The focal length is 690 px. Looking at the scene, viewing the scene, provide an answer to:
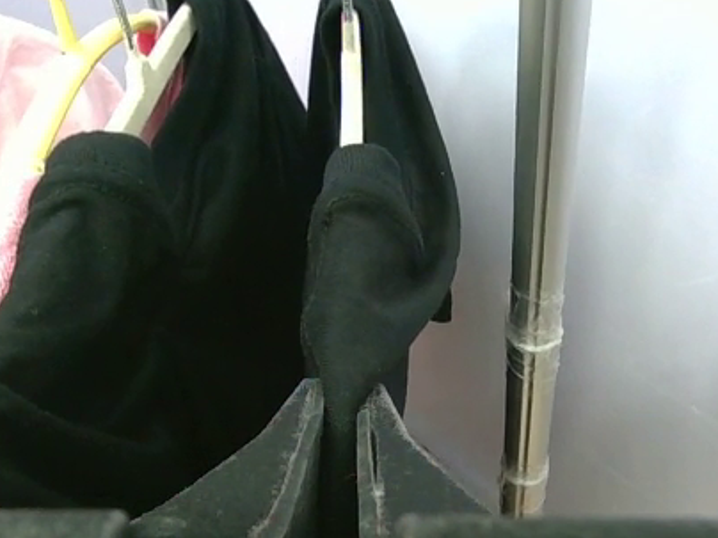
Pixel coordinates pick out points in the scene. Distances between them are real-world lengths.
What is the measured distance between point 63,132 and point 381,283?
13.2 cm

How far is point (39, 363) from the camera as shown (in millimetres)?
145

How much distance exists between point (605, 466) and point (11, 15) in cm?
61.3

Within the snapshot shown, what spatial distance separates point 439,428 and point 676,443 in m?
0.27

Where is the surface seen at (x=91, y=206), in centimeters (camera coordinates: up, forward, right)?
(1.6, 18.1, -6.9)

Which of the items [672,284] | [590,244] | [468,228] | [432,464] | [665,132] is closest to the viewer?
[432,464]

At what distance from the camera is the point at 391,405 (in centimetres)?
12.4

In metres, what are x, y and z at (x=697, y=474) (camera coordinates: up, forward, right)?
(-0.129, 0.420, 0.213)

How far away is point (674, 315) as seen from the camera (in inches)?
15.27

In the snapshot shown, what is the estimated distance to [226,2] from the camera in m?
0.33

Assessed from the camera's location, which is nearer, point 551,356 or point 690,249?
point 551,356

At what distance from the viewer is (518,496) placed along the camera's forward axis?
351mm

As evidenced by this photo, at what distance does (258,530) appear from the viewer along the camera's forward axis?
0.07 meters

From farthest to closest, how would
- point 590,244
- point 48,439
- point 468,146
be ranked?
point 468,146 → point 590,244 → point 48,439

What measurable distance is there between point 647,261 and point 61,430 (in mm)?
336

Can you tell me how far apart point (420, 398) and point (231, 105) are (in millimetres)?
425

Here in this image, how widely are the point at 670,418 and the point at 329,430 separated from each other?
36.0 centimetres

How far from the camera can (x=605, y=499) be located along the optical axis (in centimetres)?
50.1

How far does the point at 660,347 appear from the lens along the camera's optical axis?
40.5 centimetres

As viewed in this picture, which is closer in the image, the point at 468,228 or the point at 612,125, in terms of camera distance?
the point at 612,125

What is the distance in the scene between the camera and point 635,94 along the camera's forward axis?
35.3 centimetres

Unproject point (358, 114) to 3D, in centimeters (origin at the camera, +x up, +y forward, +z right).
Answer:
(4.5, 20.6, 0.0)

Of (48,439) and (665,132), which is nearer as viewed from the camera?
(48,439)
